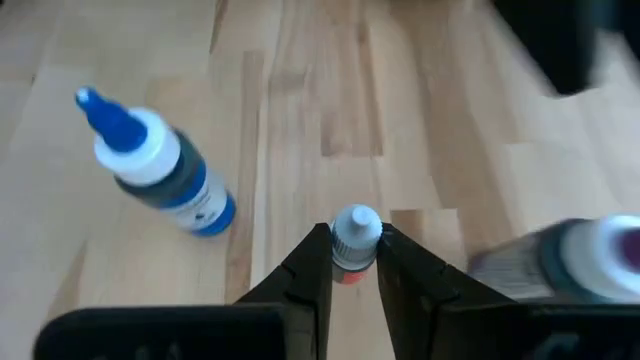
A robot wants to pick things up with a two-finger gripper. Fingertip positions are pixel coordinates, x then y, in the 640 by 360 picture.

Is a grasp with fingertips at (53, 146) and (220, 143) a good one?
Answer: Yes

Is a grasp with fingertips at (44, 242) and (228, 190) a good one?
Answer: No

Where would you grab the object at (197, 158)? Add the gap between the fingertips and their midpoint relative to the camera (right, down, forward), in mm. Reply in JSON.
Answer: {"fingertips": [[40, 189], [231, 125]], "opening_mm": 73, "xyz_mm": [-72, -10, 124]}

